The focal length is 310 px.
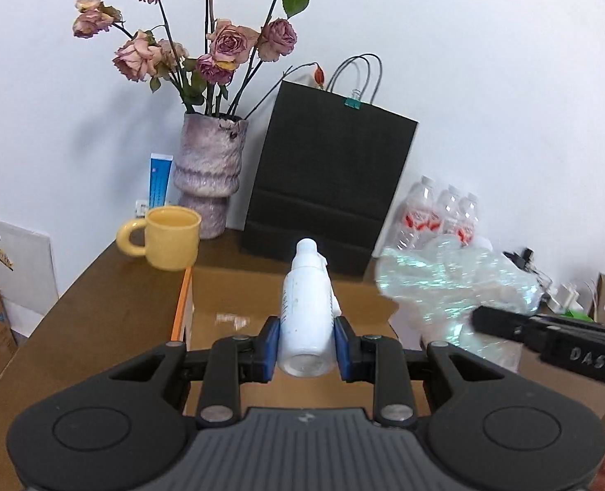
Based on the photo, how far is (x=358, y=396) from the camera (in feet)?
1.079

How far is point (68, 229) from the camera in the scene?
0.671 meters

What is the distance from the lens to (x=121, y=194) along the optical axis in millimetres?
648

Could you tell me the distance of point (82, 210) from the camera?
2.146ft

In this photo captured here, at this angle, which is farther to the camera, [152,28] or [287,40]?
[152,28]

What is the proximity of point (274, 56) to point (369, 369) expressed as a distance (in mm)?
468

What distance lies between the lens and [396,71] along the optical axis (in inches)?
22.31

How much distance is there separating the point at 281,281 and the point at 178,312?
15.7cm

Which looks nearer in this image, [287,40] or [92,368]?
[92,368]

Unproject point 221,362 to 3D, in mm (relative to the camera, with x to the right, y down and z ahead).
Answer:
(-24, 34, 83)

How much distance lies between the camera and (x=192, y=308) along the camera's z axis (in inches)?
14.89

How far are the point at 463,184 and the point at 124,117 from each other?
826 mm

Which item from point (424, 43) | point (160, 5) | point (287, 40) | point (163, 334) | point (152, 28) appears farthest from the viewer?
point (424, 43)

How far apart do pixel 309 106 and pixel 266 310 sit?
0.343 meters

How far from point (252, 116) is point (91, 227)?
509mm

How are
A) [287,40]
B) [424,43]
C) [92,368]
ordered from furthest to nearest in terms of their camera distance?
1. [424,43]
2. [287,40]
3. [92,368]

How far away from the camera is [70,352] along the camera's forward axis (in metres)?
0.262

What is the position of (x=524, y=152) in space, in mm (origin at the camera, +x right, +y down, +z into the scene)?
(600, -255, 649)

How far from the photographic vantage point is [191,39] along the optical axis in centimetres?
51.1

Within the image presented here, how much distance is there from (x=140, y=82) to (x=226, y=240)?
0.416 meters

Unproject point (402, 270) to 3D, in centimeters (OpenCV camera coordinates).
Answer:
(6.9, 1.7, 20.4)

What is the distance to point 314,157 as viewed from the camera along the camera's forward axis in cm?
52.4

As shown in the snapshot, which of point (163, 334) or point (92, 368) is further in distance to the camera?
point (163, 334)
